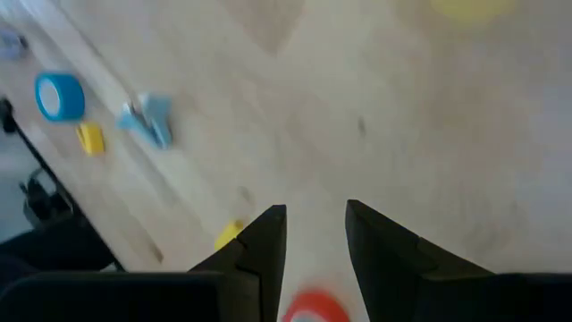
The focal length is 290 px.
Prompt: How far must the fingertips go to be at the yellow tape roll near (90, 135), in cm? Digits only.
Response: 36.3

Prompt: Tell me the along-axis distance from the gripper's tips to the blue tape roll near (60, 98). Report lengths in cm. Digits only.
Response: 26.3

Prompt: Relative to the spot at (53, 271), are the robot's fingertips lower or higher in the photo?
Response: higher

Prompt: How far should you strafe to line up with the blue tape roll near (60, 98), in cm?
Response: left by 29.3

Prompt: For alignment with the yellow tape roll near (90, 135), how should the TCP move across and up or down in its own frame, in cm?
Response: left by 25.9, then down by 3.9

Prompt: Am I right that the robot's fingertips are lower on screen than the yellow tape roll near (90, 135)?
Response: yes

